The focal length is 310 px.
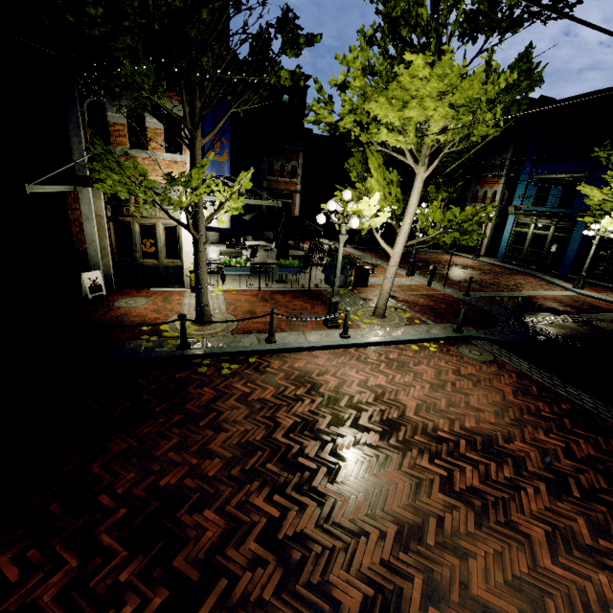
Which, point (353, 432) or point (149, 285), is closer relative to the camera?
point (353, 432)

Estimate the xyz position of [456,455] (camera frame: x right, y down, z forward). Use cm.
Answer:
(234, 233, 479)

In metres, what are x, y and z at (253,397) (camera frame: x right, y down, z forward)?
(-0.99, 1.69, 5.72)

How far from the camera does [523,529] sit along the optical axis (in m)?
3.75

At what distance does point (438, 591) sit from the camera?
3062 mm

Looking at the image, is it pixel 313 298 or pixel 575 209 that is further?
pixel 575 209

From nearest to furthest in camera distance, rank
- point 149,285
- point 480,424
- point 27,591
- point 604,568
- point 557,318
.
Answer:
point 27,591, point 604,568, point 480,424, point 149,285, point 557,318

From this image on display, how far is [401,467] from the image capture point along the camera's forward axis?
4.47 m

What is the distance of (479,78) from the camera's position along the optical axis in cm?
551

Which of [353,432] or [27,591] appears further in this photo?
[353,432]

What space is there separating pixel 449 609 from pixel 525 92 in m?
9.93

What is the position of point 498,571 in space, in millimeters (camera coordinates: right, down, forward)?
(2056, 2835, 3281)

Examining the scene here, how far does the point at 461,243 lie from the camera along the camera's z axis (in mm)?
9203

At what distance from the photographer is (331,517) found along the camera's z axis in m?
3.68

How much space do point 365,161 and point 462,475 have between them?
22791 millimetres

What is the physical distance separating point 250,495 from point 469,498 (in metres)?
2.90

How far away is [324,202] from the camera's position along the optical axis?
1194 inches

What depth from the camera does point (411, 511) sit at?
3.84 meters

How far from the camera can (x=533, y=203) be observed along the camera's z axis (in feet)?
75.1

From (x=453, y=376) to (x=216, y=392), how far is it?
205 inches

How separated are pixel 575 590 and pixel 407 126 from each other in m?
7.82

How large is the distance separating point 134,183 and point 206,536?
629 centimetres

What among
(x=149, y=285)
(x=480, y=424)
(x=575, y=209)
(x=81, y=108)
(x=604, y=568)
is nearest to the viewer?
(x=604, y=568)
